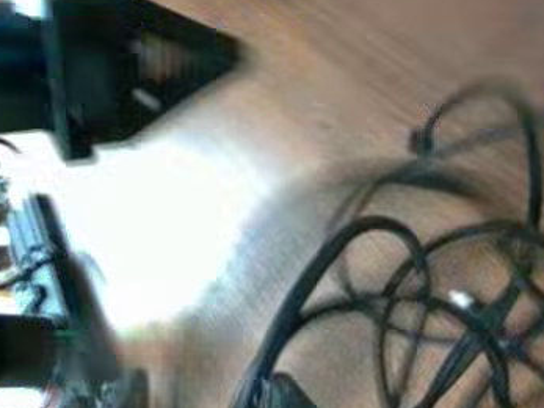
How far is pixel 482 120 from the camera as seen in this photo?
1.008ft

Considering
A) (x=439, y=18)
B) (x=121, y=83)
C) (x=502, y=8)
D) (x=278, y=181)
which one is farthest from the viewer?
(x=278, y=181)

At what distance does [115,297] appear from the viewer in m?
0.453

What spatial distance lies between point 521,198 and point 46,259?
0.416 meters

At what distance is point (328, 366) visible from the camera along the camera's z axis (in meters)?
0.323

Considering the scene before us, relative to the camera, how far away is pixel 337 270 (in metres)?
0.335

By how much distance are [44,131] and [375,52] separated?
0.779 ft

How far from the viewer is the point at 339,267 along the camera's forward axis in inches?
13.17

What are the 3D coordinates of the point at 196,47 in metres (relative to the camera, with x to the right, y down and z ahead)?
(-0.034, -0.069, 0.223)

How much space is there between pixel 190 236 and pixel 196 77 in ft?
0.684

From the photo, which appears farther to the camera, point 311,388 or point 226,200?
point 226,200

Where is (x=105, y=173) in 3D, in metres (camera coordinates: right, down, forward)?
(-0.171, -0.031, 0.507)

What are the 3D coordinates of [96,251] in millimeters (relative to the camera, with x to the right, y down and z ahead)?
(-174, 47, 486)

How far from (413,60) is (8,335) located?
370 millimetres

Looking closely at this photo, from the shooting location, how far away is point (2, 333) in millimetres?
391

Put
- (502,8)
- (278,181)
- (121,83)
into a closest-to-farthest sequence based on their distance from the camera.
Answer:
(121,83) < (502,8) < (278,181)

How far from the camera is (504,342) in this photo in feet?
0.897

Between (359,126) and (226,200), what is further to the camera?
(226,200)

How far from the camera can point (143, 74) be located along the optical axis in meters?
0.209

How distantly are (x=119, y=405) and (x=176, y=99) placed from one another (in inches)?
6.78

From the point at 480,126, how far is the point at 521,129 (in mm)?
21

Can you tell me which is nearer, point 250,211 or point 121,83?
point 121,83

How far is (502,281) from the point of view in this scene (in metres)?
0.281
